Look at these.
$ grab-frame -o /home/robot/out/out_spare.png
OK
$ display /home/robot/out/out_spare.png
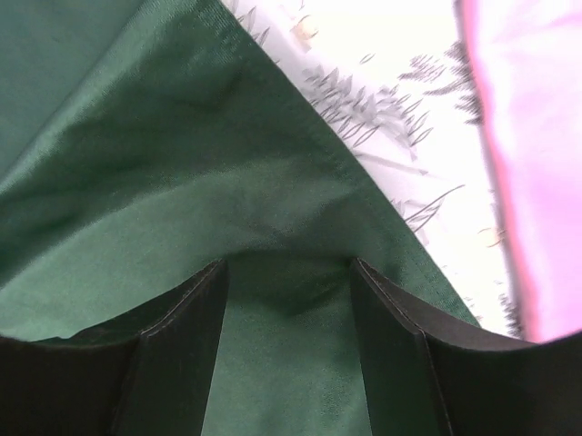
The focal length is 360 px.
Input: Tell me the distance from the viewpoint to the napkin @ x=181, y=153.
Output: Approximately 151 mm
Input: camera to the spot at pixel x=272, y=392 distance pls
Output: Approximately 177 mm
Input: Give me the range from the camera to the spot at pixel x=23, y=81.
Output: Approximately 151 mm
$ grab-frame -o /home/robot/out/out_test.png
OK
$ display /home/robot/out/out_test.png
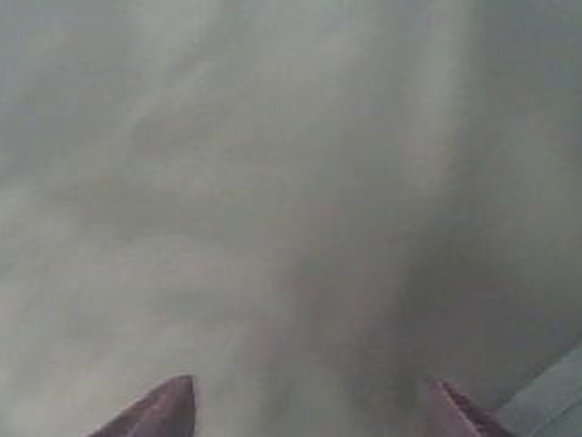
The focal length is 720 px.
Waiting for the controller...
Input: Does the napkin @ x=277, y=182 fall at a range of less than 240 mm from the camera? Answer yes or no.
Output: Yes
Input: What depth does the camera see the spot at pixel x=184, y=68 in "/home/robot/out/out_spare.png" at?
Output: Approximately 137 mm
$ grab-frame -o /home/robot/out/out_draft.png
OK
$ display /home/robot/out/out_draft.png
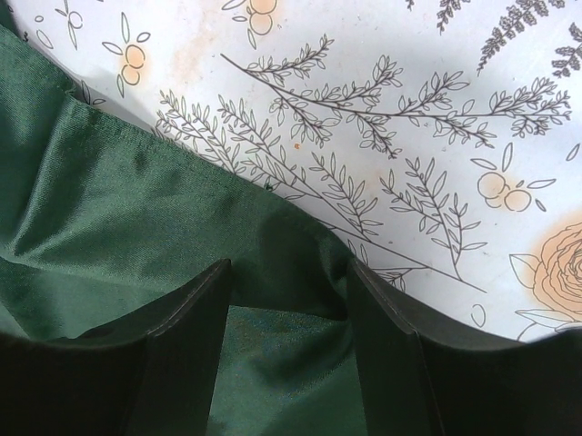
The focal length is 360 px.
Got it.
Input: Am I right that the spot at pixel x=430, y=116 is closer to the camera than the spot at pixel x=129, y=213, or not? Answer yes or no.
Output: Yes
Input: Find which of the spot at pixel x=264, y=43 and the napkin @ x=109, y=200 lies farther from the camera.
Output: The napkin @ x=109, y=200
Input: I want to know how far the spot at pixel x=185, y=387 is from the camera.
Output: Approximately 88 mm
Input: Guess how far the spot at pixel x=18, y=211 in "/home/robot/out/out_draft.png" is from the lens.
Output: Approximately 173 mm
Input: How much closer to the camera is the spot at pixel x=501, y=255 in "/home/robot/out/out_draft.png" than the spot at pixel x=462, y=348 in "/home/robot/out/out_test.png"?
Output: 23 mm
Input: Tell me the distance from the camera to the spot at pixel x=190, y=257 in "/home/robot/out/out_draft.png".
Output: Approximately 166 mm
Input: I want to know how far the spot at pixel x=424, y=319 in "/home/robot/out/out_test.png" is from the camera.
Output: Approximately 161 mm
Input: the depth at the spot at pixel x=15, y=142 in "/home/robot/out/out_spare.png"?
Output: Approximately 160 mm
